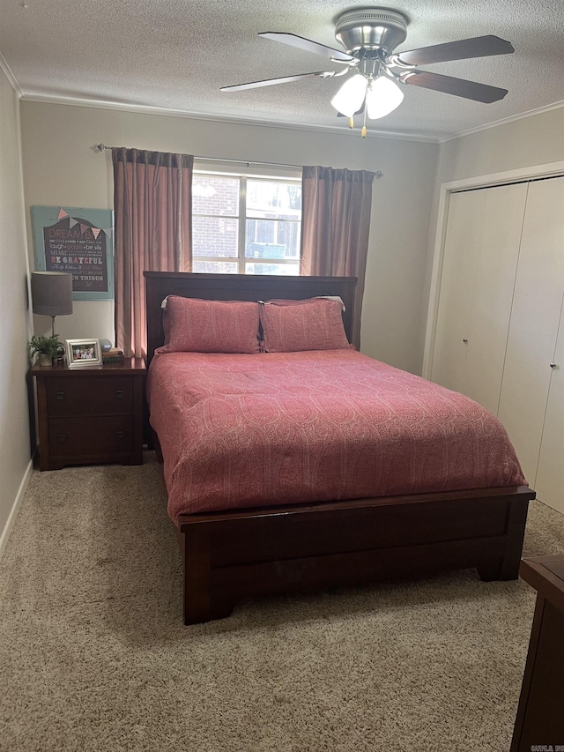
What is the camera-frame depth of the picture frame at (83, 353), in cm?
357.8
